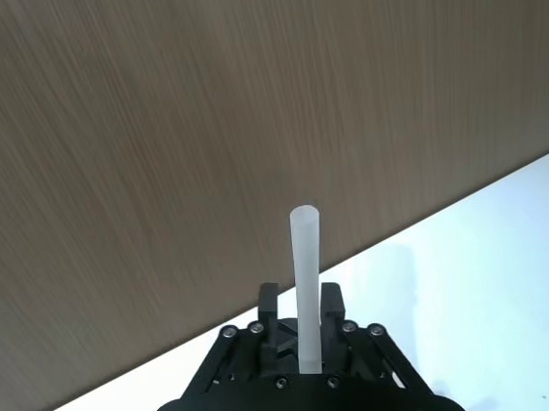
Query: Determine the additional camera distance of the surface at (x=149, y=179) over the surface at (x=119, y=2). (in centimeters)
Result: 4.9 centimeters
Query: Which is farther from the spot the photo was taken from, the surface at (x=471, y=286) or the surface at (x=438, y=109)?
Result: the surface at (x=438, y=109)
Query: The surface at (x=159, y=143) — depth in centimeters?
Result: 31.8 centimeters
Query: Give me the range from the camera to the surface at (x=396, y=406). (in centimeters)
Result: 11.1 centimeters
Query: What distance is the surface at (x=35, y=69) from the camera at in centimeters?
Result: 26.8 centimeters
Query: Please determine how far apart the surface at (x=471, y=286) and the surface at (x=35, y=69) are. (in centimeters)
Result: 39.8 centimeters
